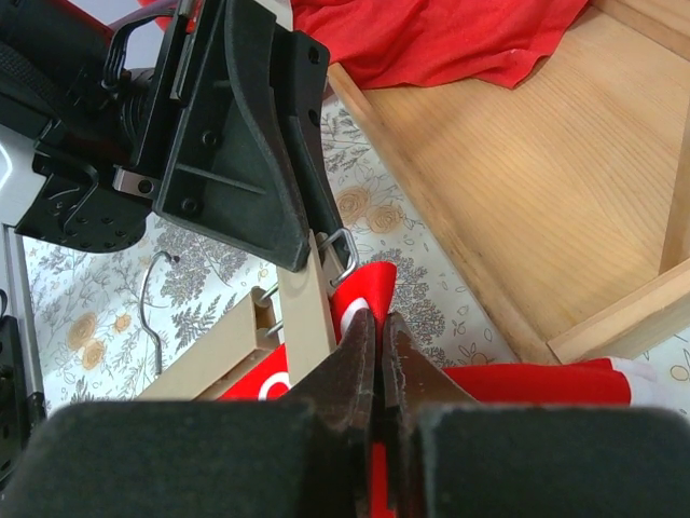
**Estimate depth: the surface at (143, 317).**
17.8 in

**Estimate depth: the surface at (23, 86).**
9.1 in

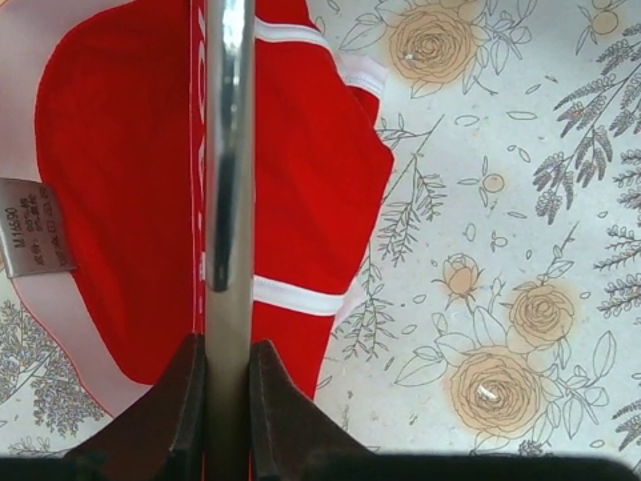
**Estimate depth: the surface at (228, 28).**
4.7 in

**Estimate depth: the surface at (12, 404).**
12.0 in

